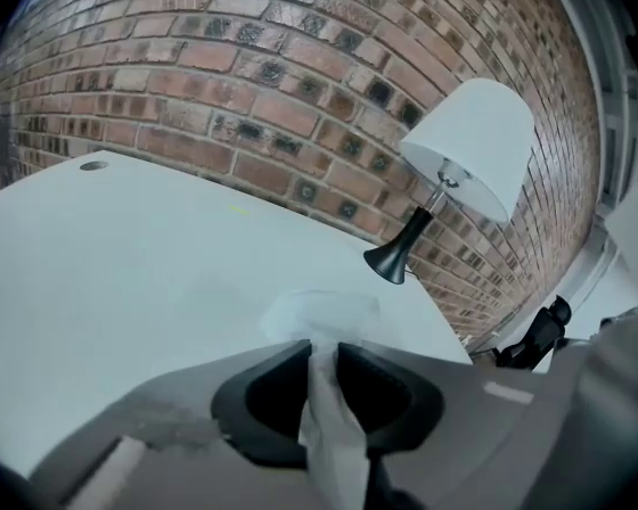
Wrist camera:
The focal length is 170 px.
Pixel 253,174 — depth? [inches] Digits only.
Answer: 12.1
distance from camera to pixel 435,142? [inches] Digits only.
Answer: 6.4
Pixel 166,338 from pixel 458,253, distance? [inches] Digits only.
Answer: 27.6
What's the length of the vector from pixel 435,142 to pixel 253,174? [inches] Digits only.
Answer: 12.1
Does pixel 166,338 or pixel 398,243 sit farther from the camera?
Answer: pixel 398,243
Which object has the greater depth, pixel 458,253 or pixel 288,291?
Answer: pixel 458,253
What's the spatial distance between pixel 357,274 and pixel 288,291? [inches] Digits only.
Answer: 5.0
